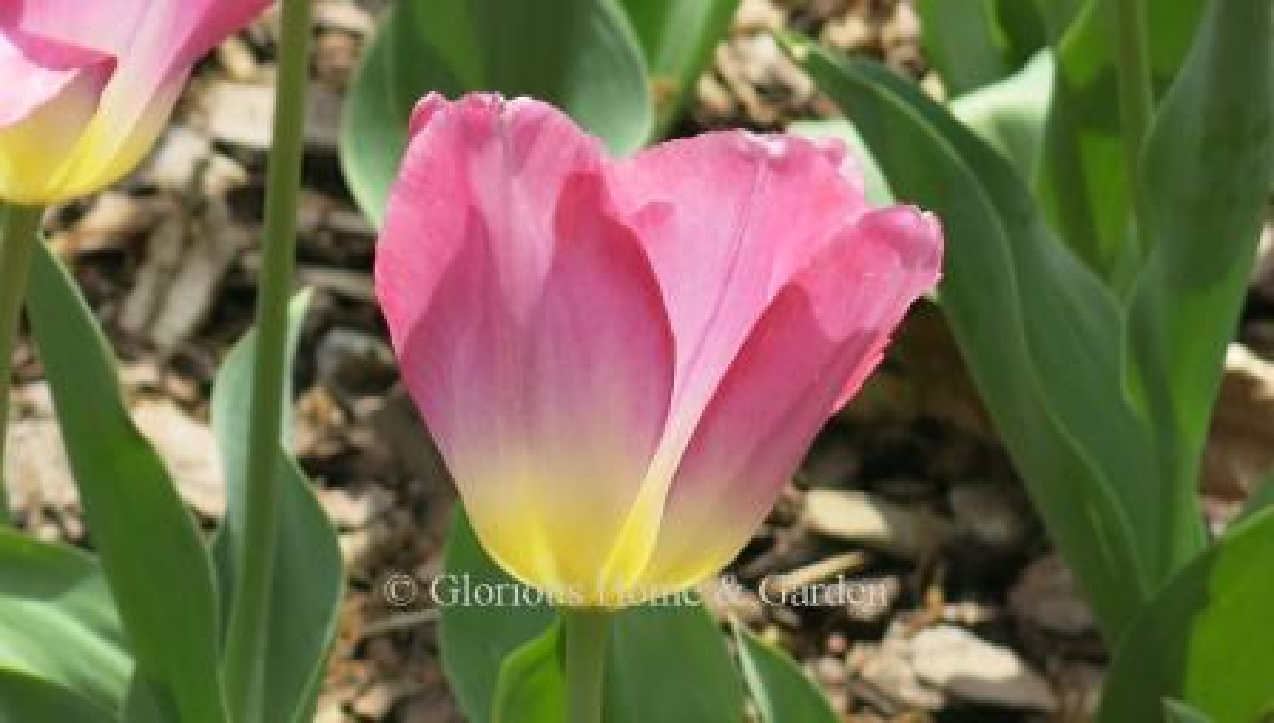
The range from the camera to the broad green leaf at (1025, 334) is 76 cm.
The pink tulip flower at (632, 334) has a depth from the camera of 51 cm.
Measured from the camera, the spot at pixel (661, 172) is 51 cm away.
The distance between the lens and the spot at pixel (902, 602) is 88 cm.
